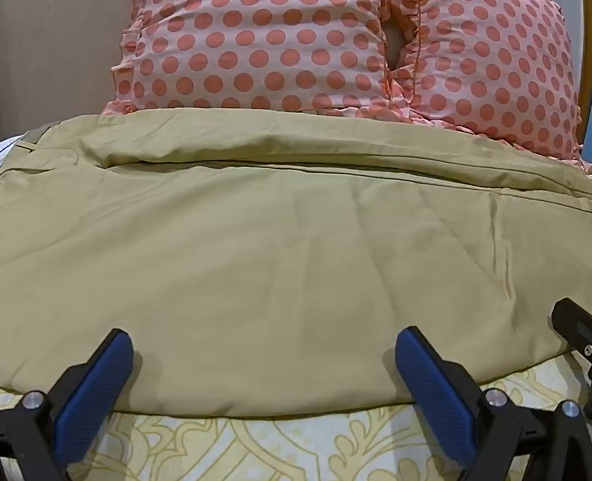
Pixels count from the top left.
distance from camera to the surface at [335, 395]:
0.103m
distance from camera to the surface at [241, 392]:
0.101m
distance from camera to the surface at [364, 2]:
0.383m
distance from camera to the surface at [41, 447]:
0.040m
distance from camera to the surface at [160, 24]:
0.376m
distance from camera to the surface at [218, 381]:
0.103m
